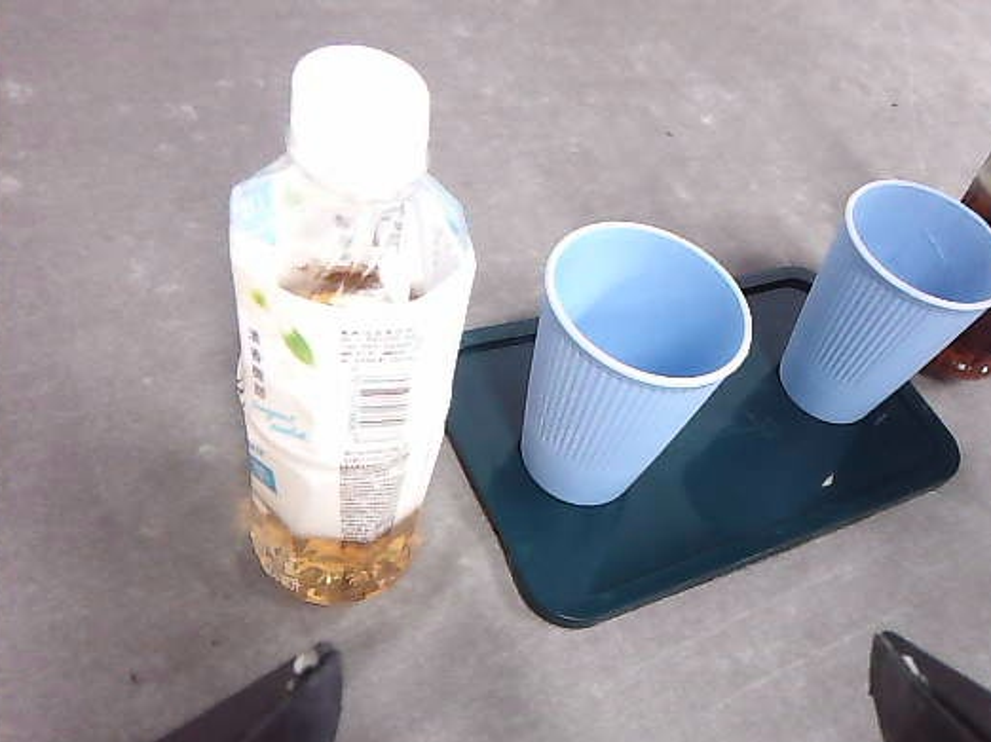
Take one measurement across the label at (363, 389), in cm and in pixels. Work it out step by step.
True span ≈ 5.8 cm
Edge pixels: (239, 374), (448, 400)
Span in the image = √((448 - 239)² + (400 - 374)²) = 211 px
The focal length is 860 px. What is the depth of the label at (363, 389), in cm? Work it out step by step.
Distance = focal length · true span / span in the image = 860 · 5.8 / 211 = 23.6 cm
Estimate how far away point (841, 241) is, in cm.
39.5
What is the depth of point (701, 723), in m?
0.352
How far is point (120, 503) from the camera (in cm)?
33.8
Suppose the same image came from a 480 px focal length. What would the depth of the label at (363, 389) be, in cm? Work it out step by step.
Distance = focal length · true span / span in the image = 480 · 5.8 / 211 = 13.2 cm
